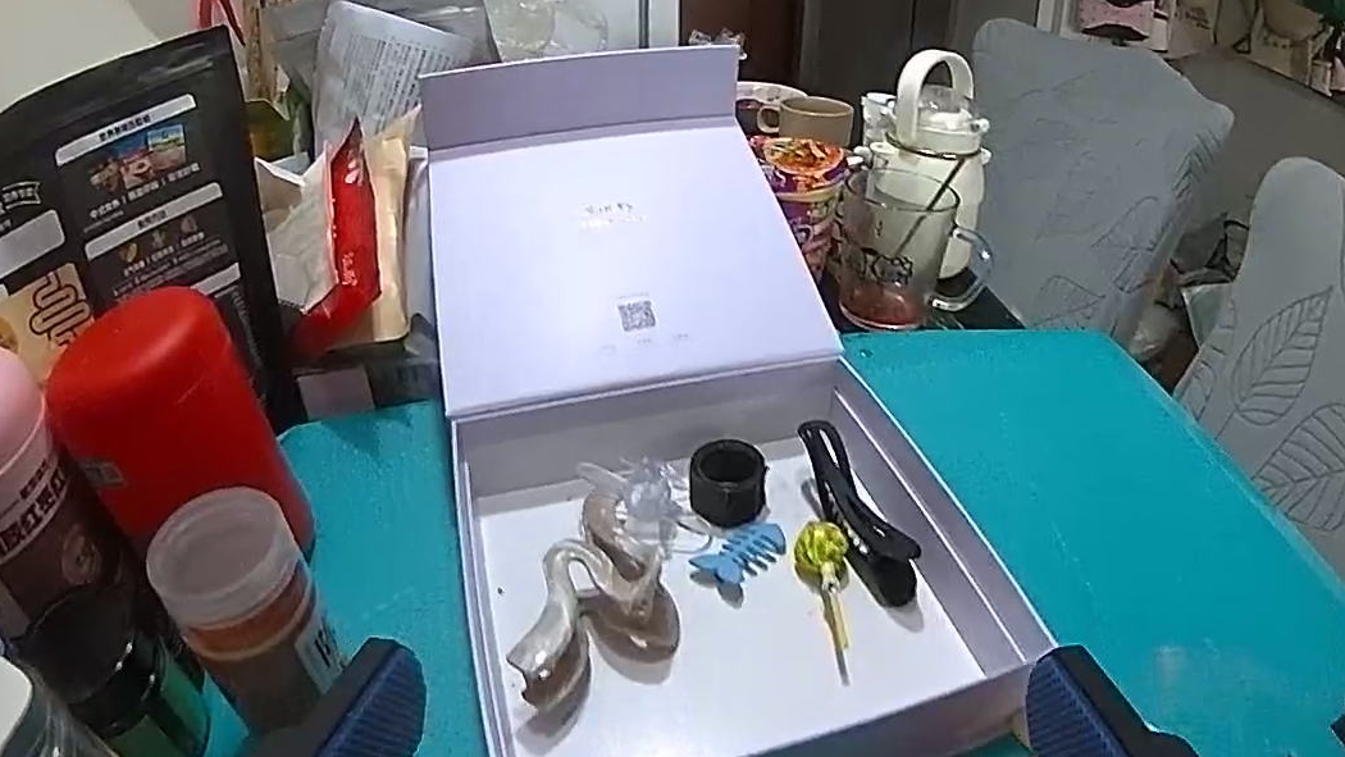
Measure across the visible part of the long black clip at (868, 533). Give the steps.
Real size ≈ 10.8 cm
Edge pixels: (796, 432), (915, 598)
Size in the image = √((915 − 796)² + (598 − 432)²) = 204 px
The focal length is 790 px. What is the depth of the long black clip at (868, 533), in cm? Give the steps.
Distance = focal length × real size ÷ size in the image = 790 × 10.8 ÷ 204 = 41.8 cm
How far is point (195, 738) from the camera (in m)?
0.281
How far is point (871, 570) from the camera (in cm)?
37.4
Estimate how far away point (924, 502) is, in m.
0.381
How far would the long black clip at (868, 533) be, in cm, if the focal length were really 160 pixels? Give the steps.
Distance = focal length × real size ÷ size in the image = 160 × 10.8 ÷ 204 = 8.5 cm
